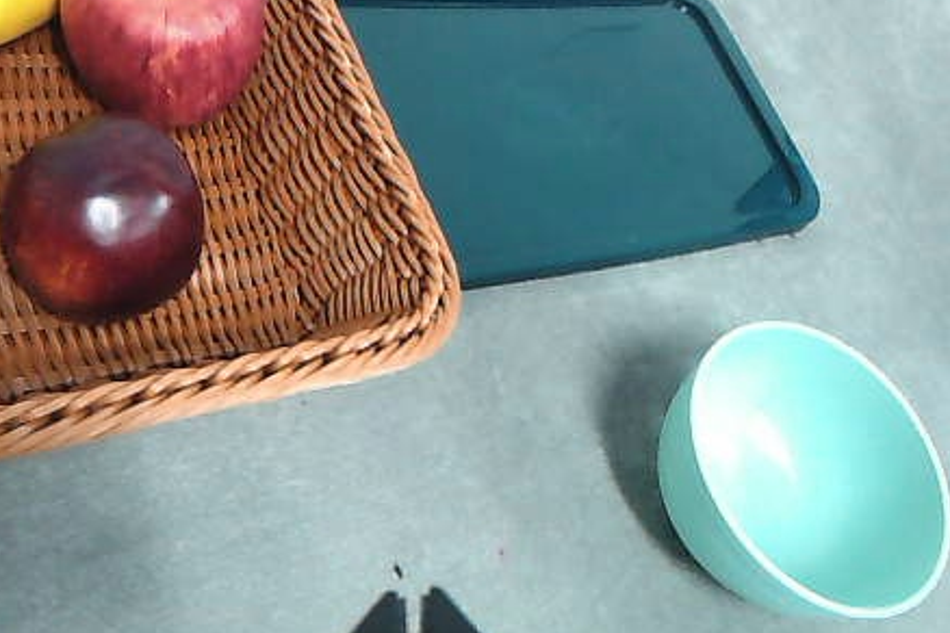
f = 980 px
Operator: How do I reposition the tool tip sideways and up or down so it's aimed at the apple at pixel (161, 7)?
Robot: 3.3 in to the left / 2.9 in up.
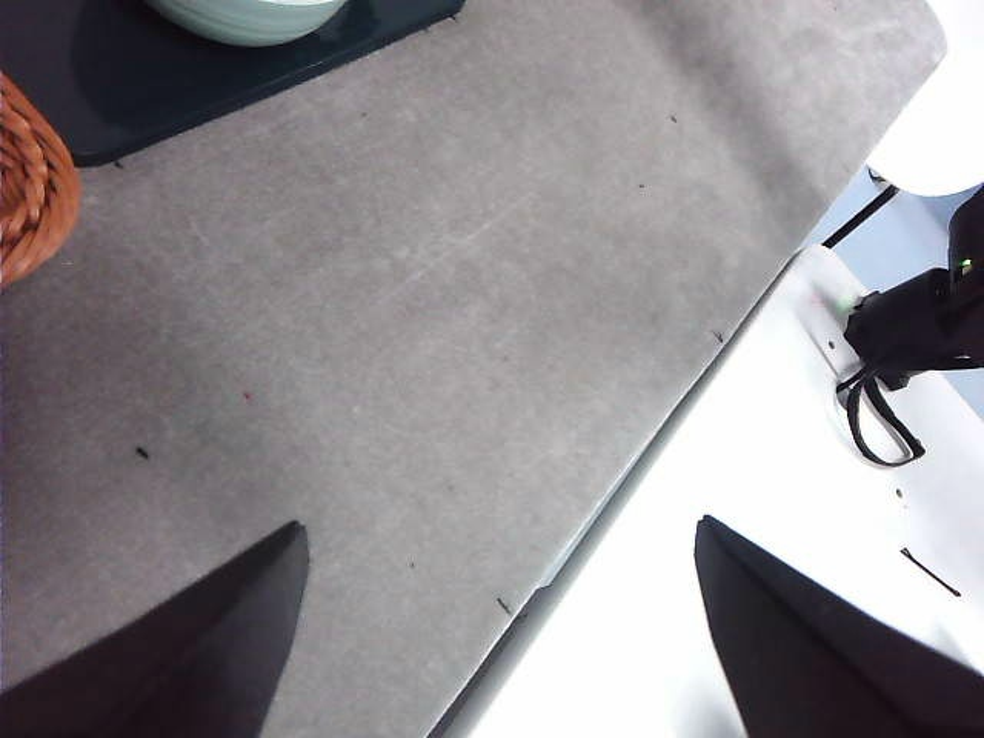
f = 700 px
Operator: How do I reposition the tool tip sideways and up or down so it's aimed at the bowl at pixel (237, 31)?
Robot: 4.6 in to the left / 4.0 in up.
